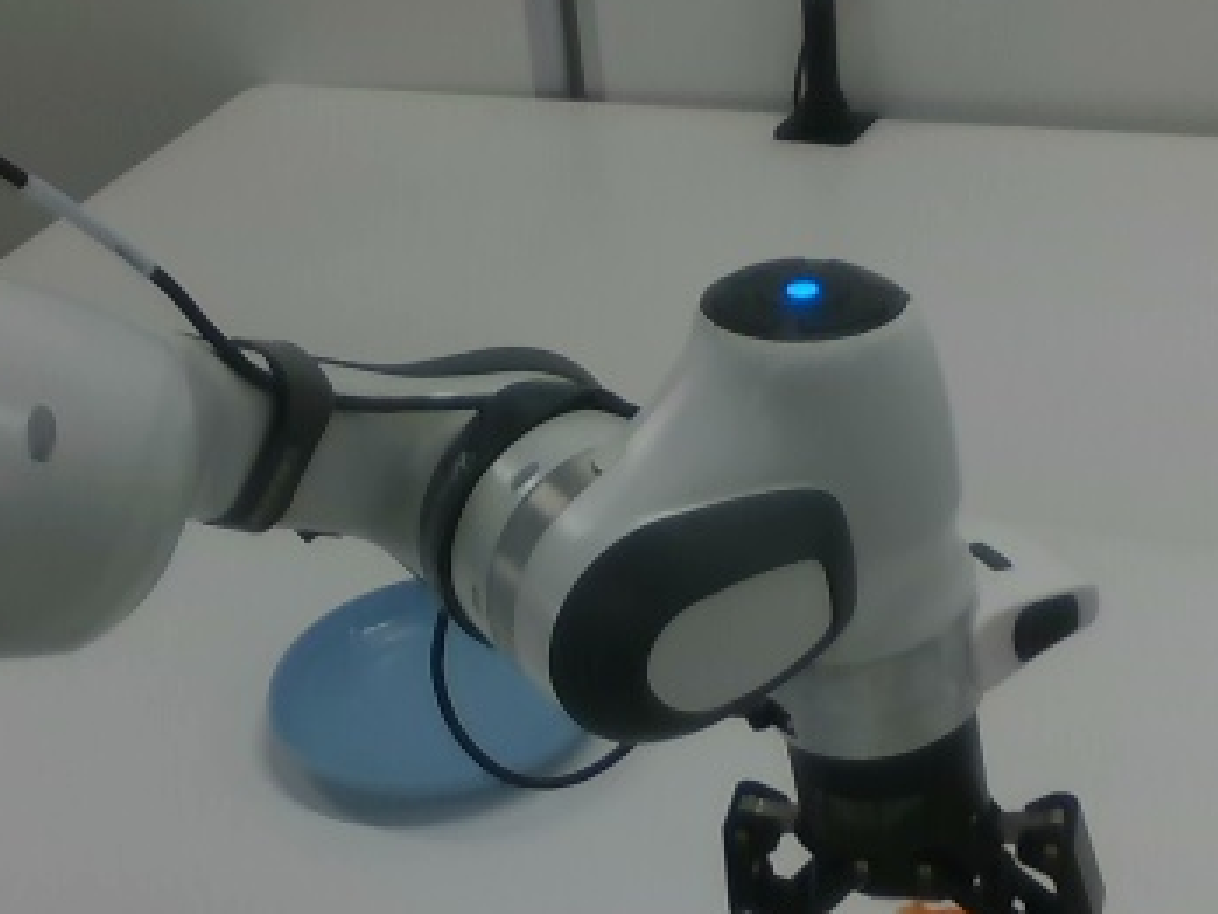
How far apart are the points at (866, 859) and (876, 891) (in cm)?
2.6
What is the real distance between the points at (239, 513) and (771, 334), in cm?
19.1
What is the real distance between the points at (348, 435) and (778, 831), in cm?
26.4
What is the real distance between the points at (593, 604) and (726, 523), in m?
0.05
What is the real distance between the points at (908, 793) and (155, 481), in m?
0.35
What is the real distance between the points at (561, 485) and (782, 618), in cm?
8.5
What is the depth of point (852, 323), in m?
0.69
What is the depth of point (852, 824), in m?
0.81
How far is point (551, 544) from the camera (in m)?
0.69
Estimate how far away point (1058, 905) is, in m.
0.84
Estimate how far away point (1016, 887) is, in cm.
86.9
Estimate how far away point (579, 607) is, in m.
0.68
